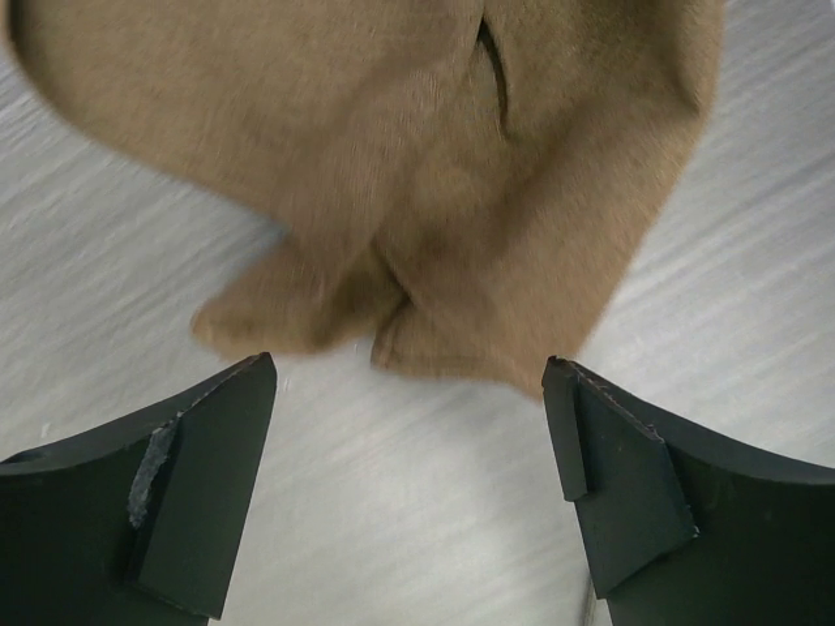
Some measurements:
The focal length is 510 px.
From the fingertips, the distance to the fabric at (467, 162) comes to 101 millimetres.
